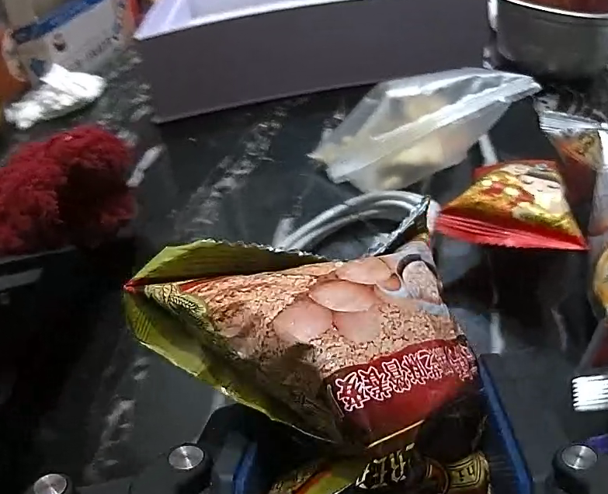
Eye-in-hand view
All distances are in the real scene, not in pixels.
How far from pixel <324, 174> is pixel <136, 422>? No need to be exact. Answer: 0.14 m
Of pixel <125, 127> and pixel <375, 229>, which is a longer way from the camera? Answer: pixel <125, 127>
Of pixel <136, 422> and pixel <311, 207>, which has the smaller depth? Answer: pixel <136, 422>
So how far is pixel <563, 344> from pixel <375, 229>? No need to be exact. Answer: 0.09 m
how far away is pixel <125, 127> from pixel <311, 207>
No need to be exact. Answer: 0.16 m
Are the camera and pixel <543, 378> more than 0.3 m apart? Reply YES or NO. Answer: NO
